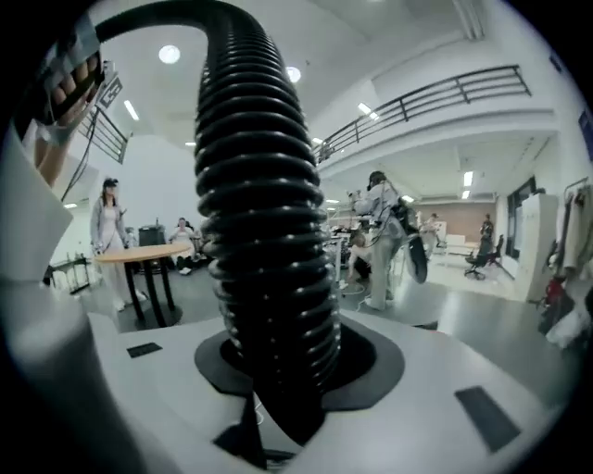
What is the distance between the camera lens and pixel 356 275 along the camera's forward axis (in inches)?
94.20

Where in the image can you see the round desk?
(140, 253)

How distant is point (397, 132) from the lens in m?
1.927

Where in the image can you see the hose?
(263,231)

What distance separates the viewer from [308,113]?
4028 mm

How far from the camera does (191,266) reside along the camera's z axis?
2604 millimetres
